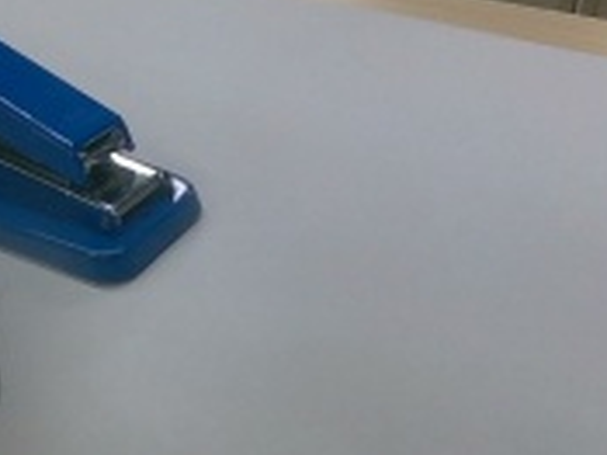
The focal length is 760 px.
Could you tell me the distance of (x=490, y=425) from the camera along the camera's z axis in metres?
0.186

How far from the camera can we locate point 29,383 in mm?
194

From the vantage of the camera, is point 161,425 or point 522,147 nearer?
point 161,425

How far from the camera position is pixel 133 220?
0.231 meters

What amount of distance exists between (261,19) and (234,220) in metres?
0.169

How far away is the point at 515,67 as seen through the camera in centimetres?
34.3

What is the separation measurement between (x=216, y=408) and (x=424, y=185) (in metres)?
0.118

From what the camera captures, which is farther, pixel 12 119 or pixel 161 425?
pixel 12 119

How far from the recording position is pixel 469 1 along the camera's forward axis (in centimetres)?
46.9

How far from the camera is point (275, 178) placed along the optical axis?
27.0 cm

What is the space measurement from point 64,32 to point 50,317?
0.670 feet

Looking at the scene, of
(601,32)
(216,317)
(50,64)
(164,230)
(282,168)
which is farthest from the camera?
(601,32)

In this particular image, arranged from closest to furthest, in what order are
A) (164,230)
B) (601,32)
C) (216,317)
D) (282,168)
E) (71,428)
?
(71,428) → (216,317) → (164,230) → (282,168) → (601,32)

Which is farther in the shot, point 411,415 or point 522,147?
point 522,147

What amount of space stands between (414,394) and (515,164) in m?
0.118

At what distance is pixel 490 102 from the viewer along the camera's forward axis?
1.040 ft

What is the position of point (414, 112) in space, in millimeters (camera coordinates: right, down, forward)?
(45, -47, 309)

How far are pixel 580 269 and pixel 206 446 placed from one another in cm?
12.7

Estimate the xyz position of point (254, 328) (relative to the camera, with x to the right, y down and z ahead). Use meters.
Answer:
(-0.014, 0.028, 0.211)

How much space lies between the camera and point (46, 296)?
0.720 feet

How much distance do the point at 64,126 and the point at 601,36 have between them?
0.323 meters

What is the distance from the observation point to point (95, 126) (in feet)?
0.740

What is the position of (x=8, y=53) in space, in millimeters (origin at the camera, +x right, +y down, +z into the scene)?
(-95, -56, 238)
